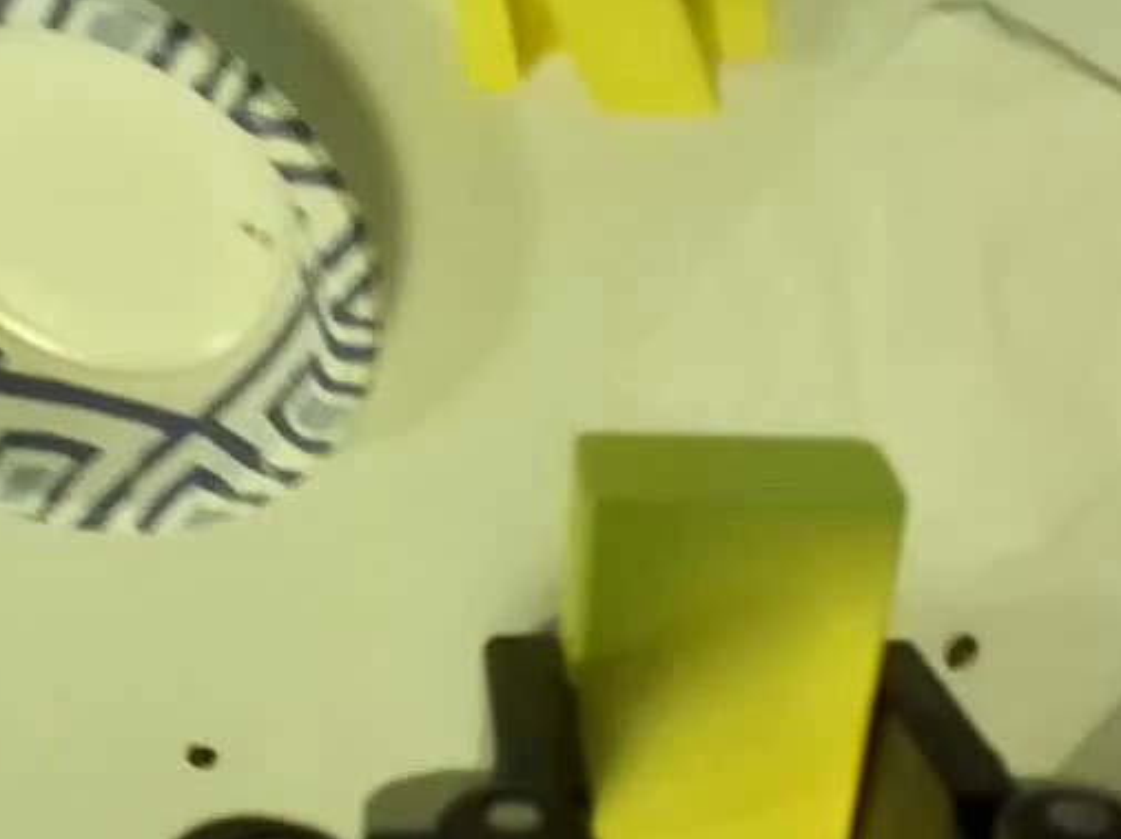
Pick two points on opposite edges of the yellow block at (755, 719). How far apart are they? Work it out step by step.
True size ~ 2.8 cm
Edges: (579, 708), (867, 727)
Apparent size = sqrt((867 - 579)**2 + (727 - 708)**2) = 289 px
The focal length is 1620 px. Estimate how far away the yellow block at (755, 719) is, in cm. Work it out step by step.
Depth = focal length * true size / apparent size = 1620 * 2.8 / 289 = 15.7 cm
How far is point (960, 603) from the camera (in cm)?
45.0
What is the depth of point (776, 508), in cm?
14.8
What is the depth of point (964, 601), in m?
0.45
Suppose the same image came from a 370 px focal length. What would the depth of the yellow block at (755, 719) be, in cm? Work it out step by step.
Depth = focal length * true size / apparent size = 370 * 2.8 / 289 = 3.6 cm
